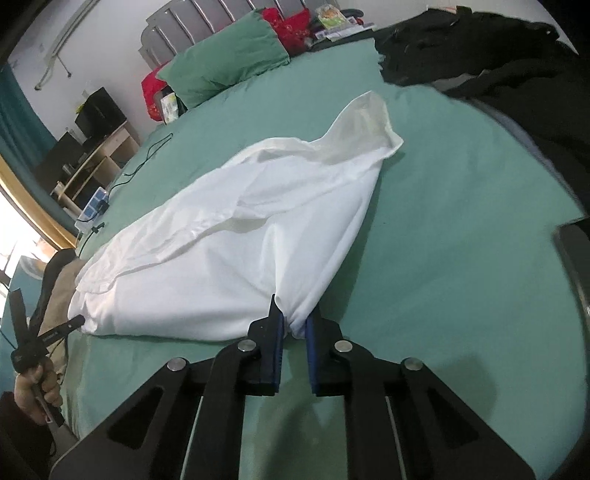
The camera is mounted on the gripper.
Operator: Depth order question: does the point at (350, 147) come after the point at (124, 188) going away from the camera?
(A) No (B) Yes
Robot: A
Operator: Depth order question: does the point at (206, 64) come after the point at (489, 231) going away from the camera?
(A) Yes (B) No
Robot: A
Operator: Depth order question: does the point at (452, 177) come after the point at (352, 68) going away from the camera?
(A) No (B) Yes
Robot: A
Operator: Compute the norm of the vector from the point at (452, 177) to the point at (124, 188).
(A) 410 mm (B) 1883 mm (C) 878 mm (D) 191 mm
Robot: C
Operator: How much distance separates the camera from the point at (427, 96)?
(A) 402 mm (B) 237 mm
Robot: B
